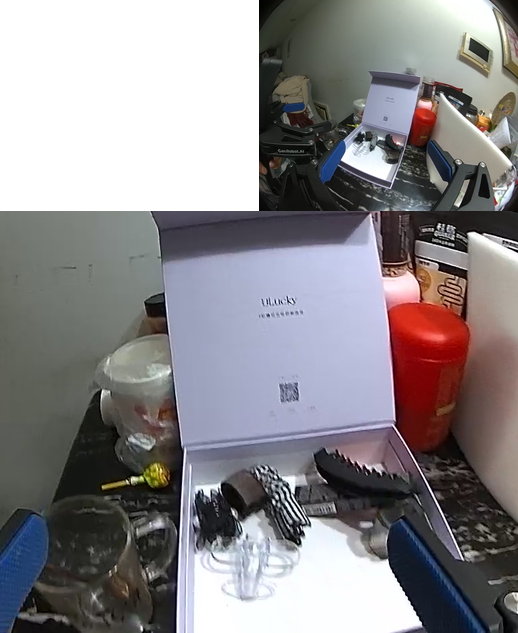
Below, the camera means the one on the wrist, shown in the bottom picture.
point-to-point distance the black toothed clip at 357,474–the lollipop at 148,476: 22.3 cm
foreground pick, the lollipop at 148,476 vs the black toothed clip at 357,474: the black toothed clip
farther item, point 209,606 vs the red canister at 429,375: the red canister at 429,375
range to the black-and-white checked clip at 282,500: 38.1 cm
